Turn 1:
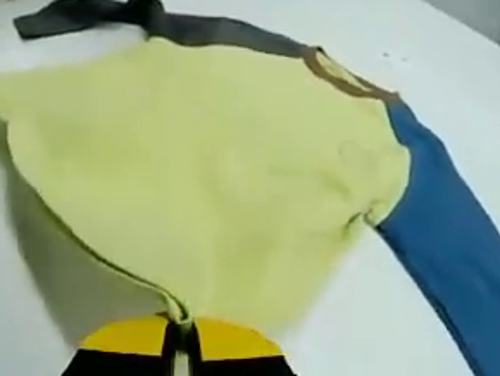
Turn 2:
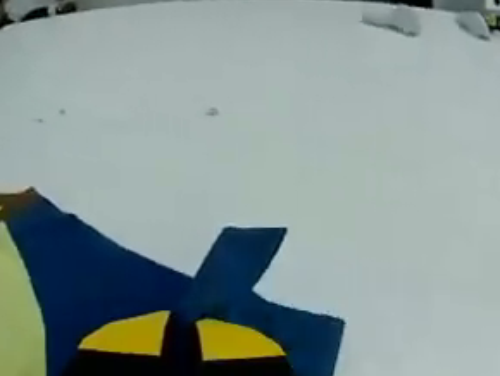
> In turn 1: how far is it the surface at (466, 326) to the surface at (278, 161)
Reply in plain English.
~8.0in
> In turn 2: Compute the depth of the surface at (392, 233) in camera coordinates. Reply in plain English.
Looks like 11.3in.
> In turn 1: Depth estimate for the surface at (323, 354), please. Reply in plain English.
7.9in from the camera.
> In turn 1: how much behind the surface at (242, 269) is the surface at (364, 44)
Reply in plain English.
12.0in more distance.
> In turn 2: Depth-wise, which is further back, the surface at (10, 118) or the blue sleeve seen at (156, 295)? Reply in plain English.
The surface at (10, 118) sits farther back.
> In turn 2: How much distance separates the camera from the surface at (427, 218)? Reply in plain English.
Depth: 11.7in.
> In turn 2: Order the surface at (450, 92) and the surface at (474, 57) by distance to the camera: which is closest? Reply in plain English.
That's the surface at (450, 92).
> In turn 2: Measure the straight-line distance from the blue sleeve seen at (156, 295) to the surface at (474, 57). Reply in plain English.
They're about 27.7in apart.
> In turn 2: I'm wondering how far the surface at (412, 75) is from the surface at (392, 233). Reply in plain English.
Around 13.2in.
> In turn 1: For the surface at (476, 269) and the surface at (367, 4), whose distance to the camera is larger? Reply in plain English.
The surface at (367, 4) is deeper.
